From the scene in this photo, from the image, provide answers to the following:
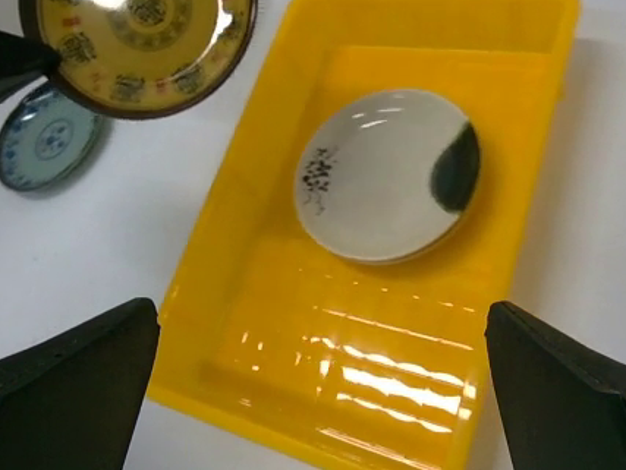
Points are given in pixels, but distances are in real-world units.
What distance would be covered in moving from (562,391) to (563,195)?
0.352m

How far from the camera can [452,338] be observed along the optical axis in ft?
1.324

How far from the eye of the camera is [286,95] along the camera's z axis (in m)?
0.516

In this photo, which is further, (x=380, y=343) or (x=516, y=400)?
(x=380, y=343)

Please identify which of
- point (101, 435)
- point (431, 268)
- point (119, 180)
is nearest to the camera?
point (101, 435)

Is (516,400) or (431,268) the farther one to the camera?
(431,268)

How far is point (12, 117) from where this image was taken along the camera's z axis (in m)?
0.691

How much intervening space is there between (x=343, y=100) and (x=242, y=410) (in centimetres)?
28.4

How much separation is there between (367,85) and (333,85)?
33mm

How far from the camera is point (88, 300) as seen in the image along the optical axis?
1.818ft

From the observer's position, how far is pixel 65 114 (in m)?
0.672

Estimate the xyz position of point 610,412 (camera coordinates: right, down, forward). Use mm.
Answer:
(42, 25, 79)

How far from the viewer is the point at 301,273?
473 millimetres

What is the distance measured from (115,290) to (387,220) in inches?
10.57

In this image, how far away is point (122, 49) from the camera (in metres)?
0.373

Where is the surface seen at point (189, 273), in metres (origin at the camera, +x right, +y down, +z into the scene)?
(-0.094, 0.029, 0.448)

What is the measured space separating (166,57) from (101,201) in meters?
0.269

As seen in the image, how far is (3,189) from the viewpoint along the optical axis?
669 mm

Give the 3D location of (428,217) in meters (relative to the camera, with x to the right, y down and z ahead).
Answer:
(0.089, -0.013, 0.436)

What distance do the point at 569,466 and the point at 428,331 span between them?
324 mm

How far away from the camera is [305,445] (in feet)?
1.170

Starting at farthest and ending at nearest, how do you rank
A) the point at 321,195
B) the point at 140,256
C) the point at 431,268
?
the point at 140,256, the point at 321,195, the point at 431,268
